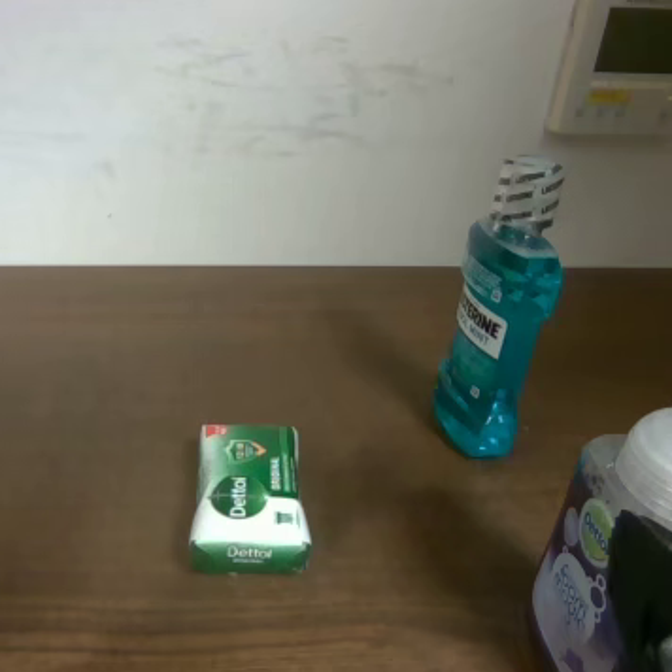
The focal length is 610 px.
**To correct an aim that landed on the green soap packet seen at column 248, row 540 when the wall thermostat was the target, which way in the image should it move, right or left?**
right

**Would pushing the teal mouthwash bottle seen at column 512, row 267 to the right, as seen from the camera, move it toward the wall thermostat?**
yes

**Would a stick that only spans the distance from the camera to the teal mouthwash bottle seen at column 512, row 267 be long enough to touch the wall thermostat from the camera?**
no

**Which edge should a side-to-side scan start from, left or right, if the teal mouthwash bottle seen at column 512, row 267 is meant to come ahead of the green soap packet seen at column 248, row 540?**
right

**If both were the same real size, which would look bigger in the photo: the wall thermostat or the teal mouthwash bottle seen at column 512, row 267?**
the teal mouthwash bottle

**A graduated filter darkens the photo progressively toward its top edge. Which of the green soap packet seen at column 248, row 540 or the wall thermostat gets darkened more?**
the wall thermostat

